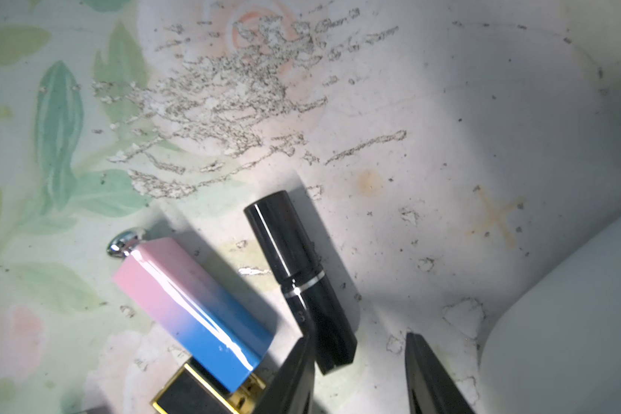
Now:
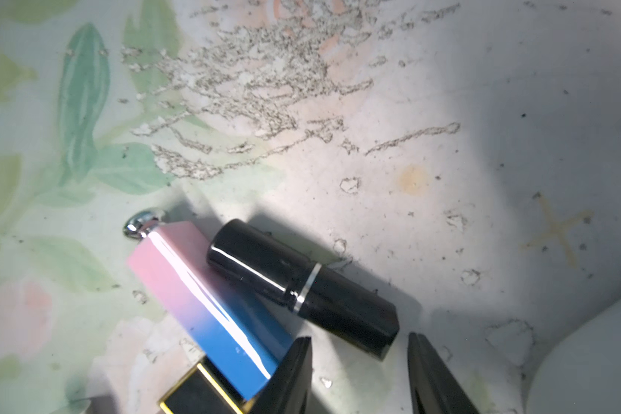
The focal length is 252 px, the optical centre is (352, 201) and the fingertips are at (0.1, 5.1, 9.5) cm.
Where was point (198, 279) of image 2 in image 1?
[181, 289]
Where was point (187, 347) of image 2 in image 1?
[176, 353]
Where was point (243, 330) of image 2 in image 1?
[225, 331]
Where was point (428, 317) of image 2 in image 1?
[392, 304]
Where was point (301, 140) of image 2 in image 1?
[267, 155]
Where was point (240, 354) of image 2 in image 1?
[223, 351]
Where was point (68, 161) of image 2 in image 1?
[49, 191]
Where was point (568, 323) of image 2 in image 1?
[511, 296]
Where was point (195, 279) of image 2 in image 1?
[177, 289]
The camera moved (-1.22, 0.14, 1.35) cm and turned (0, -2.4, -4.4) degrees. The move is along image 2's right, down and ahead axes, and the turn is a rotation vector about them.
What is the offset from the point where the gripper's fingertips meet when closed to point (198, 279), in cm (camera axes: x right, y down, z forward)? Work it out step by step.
Match in image 1: (181, 289)
Lens distortion: small
Corrected for the turn = (181, 289) rotated by (0, 2.4, 4.4) degrees = (190, 274)
Disparity in x = 190 - 198 = -8 px, too small to triangulate
Estimated depth ~ 9.4 cm
Right of the camera ~ -5.7 cm
Down from the camera ~ 2.7 cm
From the fingertips = (right, down, depth) - fingertips = (-5.7, 2.7, 9.4) - (0.1, 5.1, 9.5) = (-5.8, -2.4, -0.1) cm
Between the fingers? no
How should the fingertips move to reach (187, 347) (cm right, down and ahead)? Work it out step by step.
Match in image 1: (176, 353)
Lens distortion: small, but non-square pixels can throw off triangulation
Estimated depth ~ 11.5 cm
Right of the camera ~ -7.6 cm
Down from the camera ~ 6.2 cm
From the fingertips = (right, down, depth) - fingertips = (-7.6, 6.2, 11.5) - (0.1, 5.1, 9.5) = (-7.7, 1.1, 2.0) cm
Between the fingers? no
